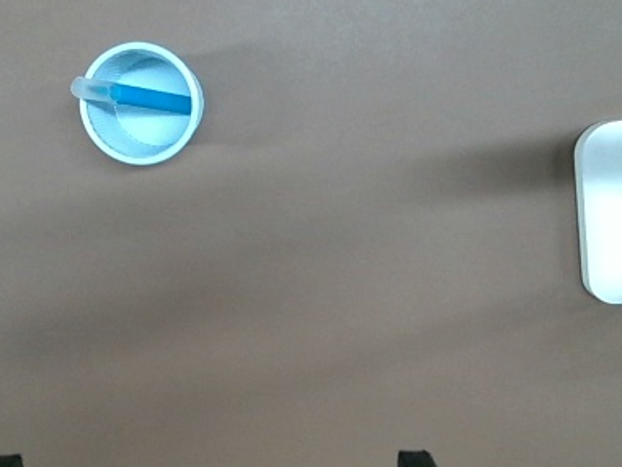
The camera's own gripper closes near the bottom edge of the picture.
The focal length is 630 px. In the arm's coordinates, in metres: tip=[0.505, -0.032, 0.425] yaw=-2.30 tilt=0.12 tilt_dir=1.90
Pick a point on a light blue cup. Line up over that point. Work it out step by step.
Light blue cup: at (136, 136)
Going straight down, the gripper lands at: (264, 194)
Error right in the image ≈ -0.113 m
Error up in the image ≈ 0.055 m
Image right, in the arm's axes = (cos(yaw), sin(yaw)) = (cos(-2.30), sin(-2.30)) = (-0.666, -0.746)
Image up, in the arm's axes = (-sin(yaw), cos(yaw)) = (0.746, -0.666)
Move = error right × image right + error up × image up = -0.113 × (-0.666, -0.746) + 0.055 × (0.746, -0.666) = (0.116, 0.048) m
Target = tip + move = (0.505, -0.032) + (0.116, 0.048) = (0.621, 0.016) m
Distance to move = √(0.116² + 0.048²) = 0.126 m
Lined up before moving (within 0.02 m)? 0.126 ≥ 0.02, so no
